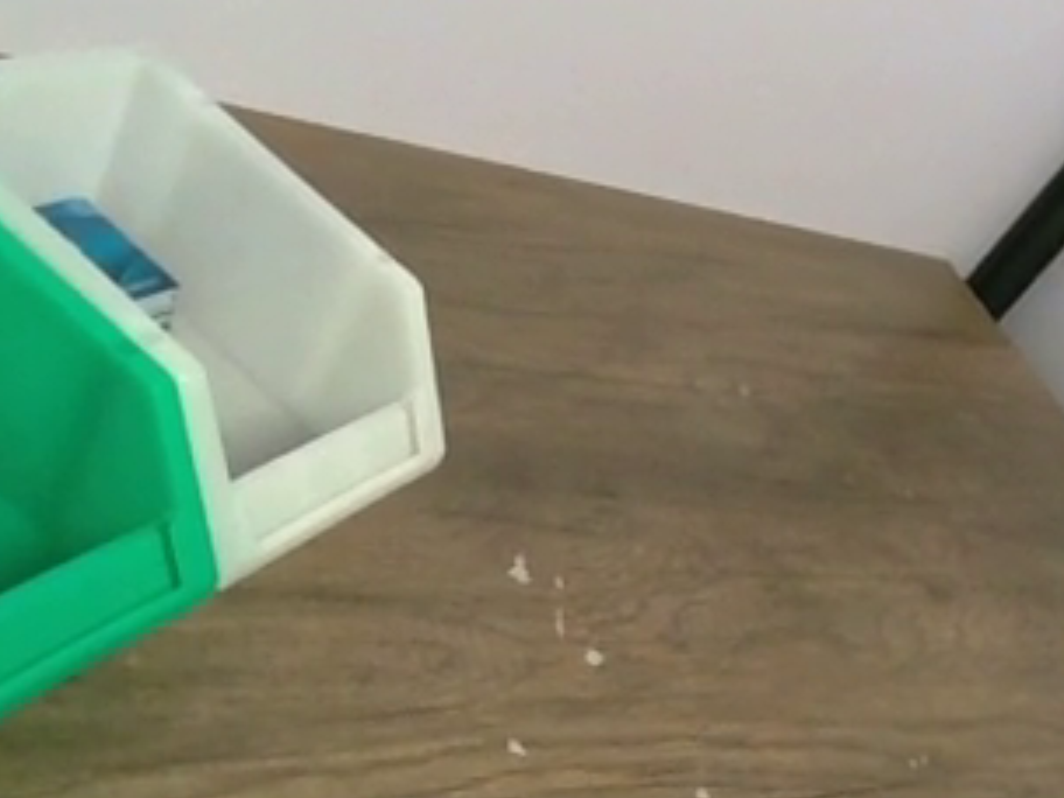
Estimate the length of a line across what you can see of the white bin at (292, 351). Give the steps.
Physical span ≈ 18.7 cm
Edges: (45, 57), (371, 503)
Apparent span = √((371 − 45)² + (503 − 57)²) = 552 px
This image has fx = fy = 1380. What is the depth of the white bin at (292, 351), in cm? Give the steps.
Distance from the camera = focal length × physical span / apparent span = 1380 × 18.7 / 552 = 46.8 cm
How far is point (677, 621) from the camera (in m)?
0.56
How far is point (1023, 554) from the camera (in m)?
0.74
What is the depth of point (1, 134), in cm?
46.3
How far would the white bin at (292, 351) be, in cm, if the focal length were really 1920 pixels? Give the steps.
Distance from the camera = focal length × physical span / apparent span = 1920 × 18.7 / 552 = 65.0 cm
